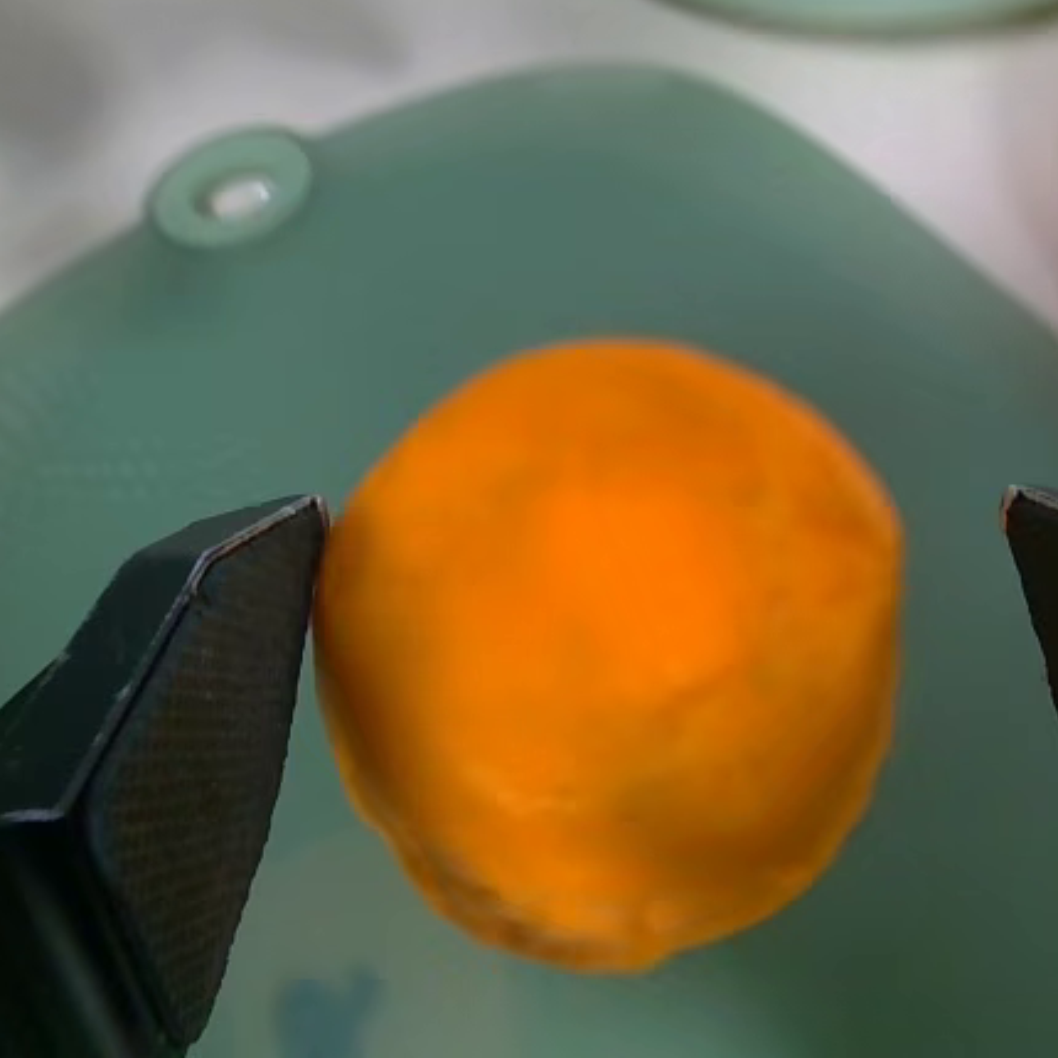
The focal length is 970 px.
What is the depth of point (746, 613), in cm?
8.3
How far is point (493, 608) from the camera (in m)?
0.086
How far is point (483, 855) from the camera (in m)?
0.083
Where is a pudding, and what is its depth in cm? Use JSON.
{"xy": [611, 638], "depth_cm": 8.2}
